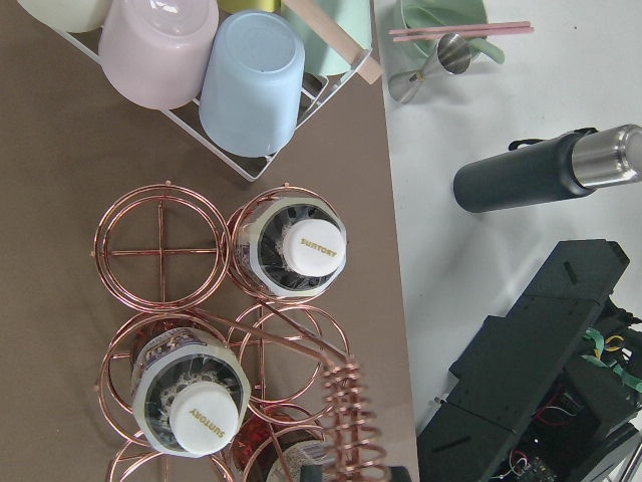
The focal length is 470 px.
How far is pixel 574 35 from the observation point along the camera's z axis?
2.473ft

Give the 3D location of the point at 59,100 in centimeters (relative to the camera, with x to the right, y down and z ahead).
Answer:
(-22.3, -12.1, 39.6)

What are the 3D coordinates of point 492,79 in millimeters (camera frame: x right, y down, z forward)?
(252, -242, 689)

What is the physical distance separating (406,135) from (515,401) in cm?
35.7

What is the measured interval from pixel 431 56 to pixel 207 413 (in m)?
0.463

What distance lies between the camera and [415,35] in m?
0.572

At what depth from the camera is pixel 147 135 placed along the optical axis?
0.420m

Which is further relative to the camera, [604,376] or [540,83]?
[540,83]

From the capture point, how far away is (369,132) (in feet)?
1.639

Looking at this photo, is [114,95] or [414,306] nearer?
[114,95]

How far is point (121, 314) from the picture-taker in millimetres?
406

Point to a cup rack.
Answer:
[223, 154]

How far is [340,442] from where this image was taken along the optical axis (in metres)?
0.234

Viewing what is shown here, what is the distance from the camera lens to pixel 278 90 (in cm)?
30.4

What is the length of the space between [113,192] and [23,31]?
15.1cm

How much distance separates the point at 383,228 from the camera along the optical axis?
19.69 inches

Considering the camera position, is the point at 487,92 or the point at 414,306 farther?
the point at 487,92

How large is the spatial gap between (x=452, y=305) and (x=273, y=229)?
436mm

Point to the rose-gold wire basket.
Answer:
[161,241]
